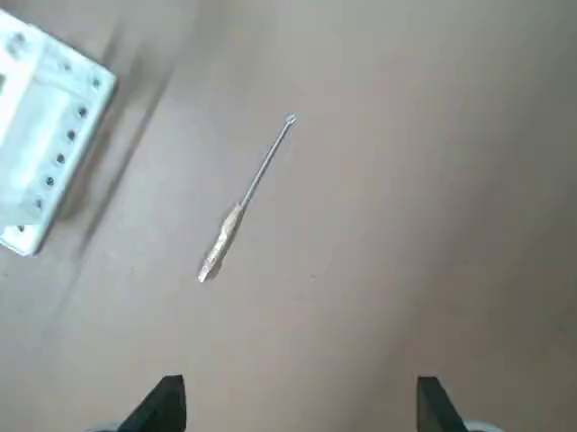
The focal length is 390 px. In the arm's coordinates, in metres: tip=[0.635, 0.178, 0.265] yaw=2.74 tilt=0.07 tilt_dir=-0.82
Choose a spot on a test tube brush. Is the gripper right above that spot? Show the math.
Test tube brush: pixel (244, 206)
Spot straight below the gripper: (334, 274)
Offset right in the image ≈ -0.093 m
Offset up in the image ≈ 0.071 m
Image right, in the arm's axes = (cos(yaw), sin(yaw)) = (cos(2.74), sin(2.74)) = (-0.920, 0.391)
Image up, in the arm's axes = (-sin(yaw), cos(yaw)) = (-0.391, -0.920)
Move = offset right × image right + offset up × image up = -0.093 × (-0.920, 0.391) + 0.071 × (-0.391, -0.920) = (0.058, -0.102) m
Goal = tip + move = (0.635, 0.178) + (0.058, -0.102) = (0.693, 0.076) m
Length of the move = √(0.058² + (-0.102)²) = 0.117 m
Lined up (within 0.02 m)? 0.117 ≥ 0.02, so no
